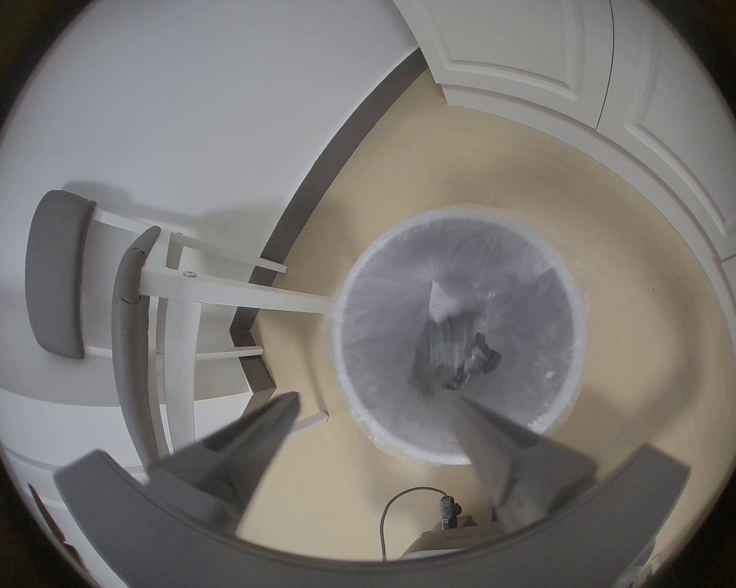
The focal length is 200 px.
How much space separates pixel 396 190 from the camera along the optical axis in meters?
0.477

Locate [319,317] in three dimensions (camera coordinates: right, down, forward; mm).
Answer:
(-138, 64, 557)

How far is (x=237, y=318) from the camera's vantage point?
685 millimetres

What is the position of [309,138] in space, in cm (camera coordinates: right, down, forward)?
(-16.8, -45.1, 46.5)

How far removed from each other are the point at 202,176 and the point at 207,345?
52.1 centimetres

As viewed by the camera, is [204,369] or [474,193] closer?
[474,193]

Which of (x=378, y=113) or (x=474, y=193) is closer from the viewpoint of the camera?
(x=474, y=193)

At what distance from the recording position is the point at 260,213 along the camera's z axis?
0.523 m

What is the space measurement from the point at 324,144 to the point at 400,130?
0.773 ft

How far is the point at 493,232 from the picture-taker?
0.487 feet

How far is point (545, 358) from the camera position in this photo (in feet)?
0.457

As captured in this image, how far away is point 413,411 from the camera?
19.5cm

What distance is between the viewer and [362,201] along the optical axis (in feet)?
1.739

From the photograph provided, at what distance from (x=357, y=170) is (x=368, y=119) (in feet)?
0.647

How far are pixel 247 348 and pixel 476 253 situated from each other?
29.87 inches

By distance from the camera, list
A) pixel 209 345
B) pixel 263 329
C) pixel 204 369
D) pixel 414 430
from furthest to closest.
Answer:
pixel 263 329 > pixel 209 345 > pixel 204 369 > pixel 414 430

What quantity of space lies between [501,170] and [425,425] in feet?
1.643

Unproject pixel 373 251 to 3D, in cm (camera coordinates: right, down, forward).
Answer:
(0.5, -4.5, 19.9)

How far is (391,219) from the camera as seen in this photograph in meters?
0.474

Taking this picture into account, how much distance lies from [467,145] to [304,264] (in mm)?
578

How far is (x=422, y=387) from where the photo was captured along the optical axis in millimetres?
232

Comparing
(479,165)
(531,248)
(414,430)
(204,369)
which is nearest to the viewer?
(531,248)
